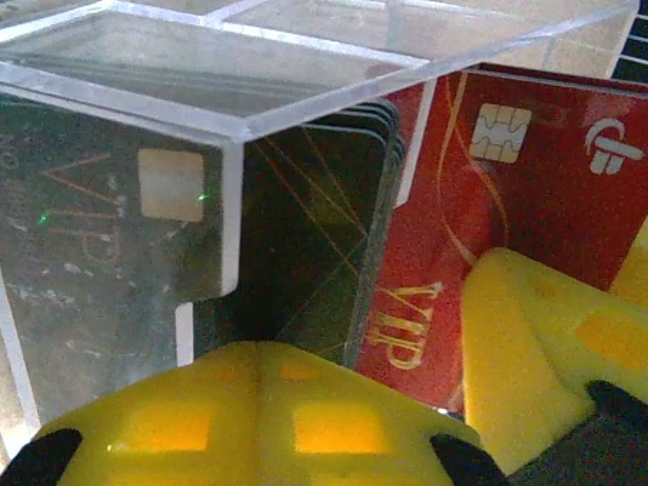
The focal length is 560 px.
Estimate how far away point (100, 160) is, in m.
0.072
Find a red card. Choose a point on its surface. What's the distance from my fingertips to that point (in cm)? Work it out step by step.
Where the fingertips would meet: pixel (253, 370), depth: about 9.3 cm
Red card: pixel (547, 166), depth: about 9.6 cm
Ahead = object depth - fingertip depth = 9.6 - 9.3 = 0.3 cm
Right of the fingertips: about 5.1 cm
Down from the fingertips: about -3.4 cm
Total distance = sqrt(ahead^2 + right^2 + down^2) = sqrt(0.3^2 + 5.1^2 + (-3.4)^2) = 6.1 cm
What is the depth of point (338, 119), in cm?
6.9
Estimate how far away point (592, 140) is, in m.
0.091
